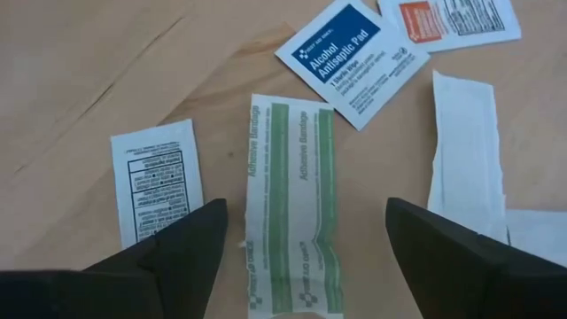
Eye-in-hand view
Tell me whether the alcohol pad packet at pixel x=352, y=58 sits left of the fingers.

No.

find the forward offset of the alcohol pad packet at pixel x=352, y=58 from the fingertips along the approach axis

Around 0.039 meters.

